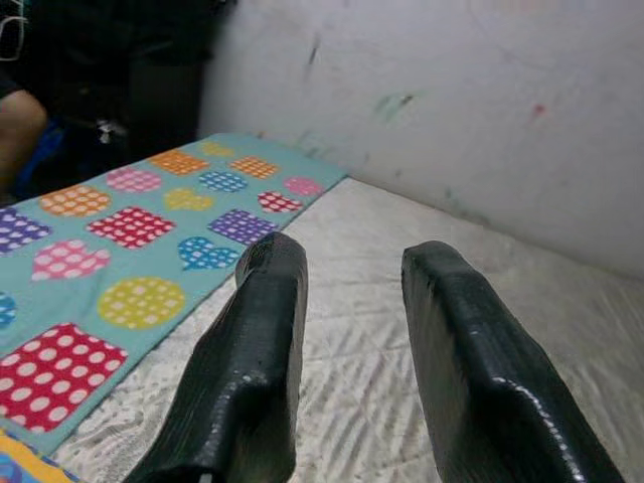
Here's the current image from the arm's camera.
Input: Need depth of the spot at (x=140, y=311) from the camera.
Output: around 65.1 cm
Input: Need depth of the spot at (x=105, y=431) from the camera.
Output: around 48.3 cm
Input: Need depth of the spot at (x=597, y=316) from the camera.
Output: around 98.7 cm
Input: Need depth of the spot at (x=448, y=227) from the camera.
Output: around 123.6 cm
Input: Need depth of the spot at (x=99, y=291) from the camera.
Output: around 66.9 cm
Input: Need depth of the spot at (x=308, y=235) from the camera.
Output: around 98.8 cm
